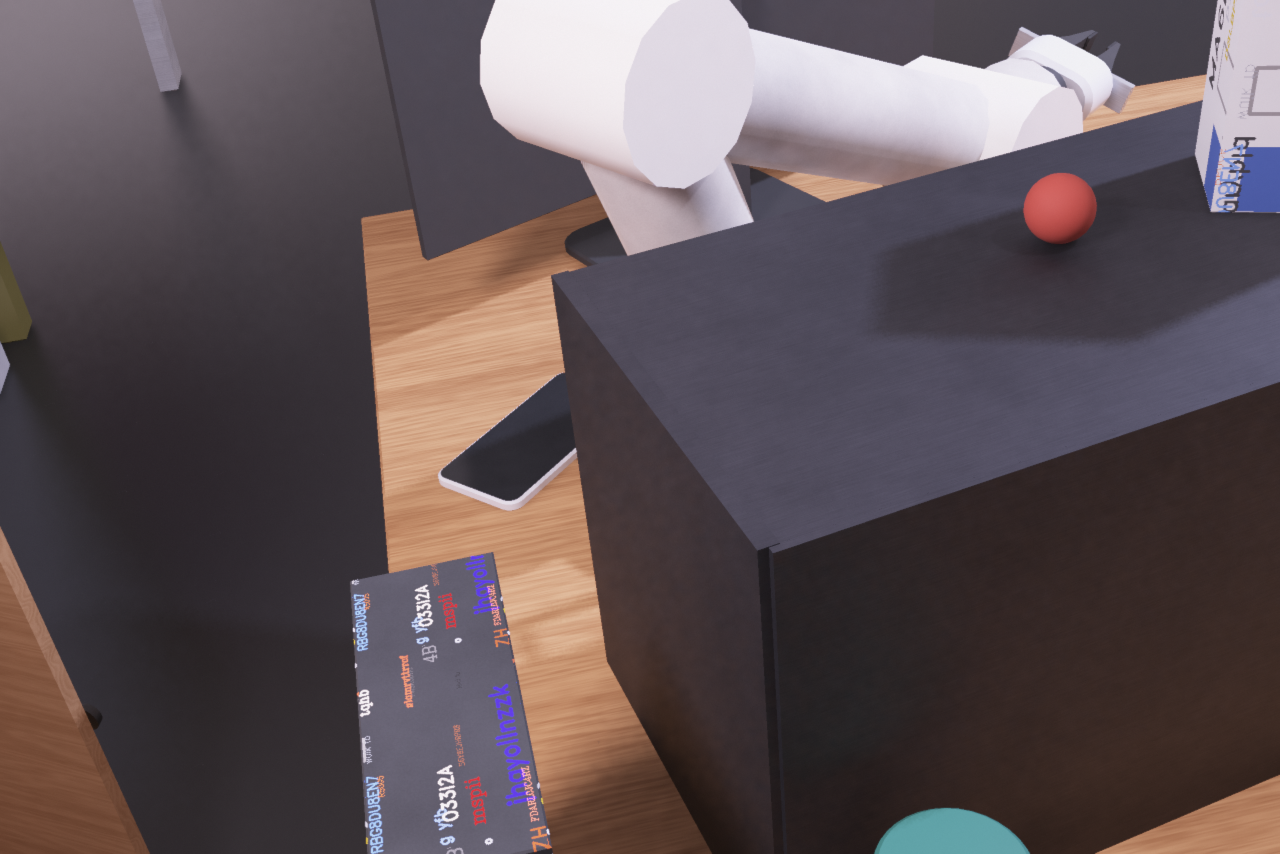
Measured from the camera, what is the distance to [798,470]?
0.54 m

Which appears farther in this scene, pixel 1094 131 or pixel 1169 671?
pixel 1094 131

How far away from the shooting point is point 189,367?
2.70 m

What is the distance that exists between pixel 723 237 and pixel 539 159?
44.4 cm

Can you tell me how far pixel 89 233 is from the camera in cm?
322.9

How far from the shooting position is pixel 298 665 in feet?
6.55

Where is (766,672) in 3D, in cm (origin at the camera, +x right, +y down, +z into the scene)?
(4.9, 9.4, 53.8)

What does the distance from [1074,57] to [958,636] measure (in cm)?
64.9

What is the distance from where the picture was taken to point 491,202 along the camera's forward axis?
110.1 centimetres

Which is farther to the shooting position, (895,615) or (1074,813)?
(1074,813)

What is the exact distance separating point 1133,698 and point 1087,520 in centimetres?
12.5

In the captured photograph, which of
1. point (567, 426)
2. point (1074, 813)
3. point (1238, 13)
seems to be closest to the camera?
point (1238, 13)

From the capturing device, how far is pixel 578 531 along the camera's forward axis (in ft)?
3.07

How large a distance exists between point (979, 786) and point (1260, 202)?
1.005 feet

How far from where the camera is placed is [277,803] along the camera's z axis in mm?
1791

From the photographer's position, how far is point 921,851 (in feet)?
1.83

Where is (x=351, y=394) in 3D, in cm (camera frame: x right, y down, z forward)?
(-52.9, -6.0, 256.6)

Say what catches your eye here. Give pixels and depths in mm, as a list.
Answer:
- phone [518,451]: 1003 mm
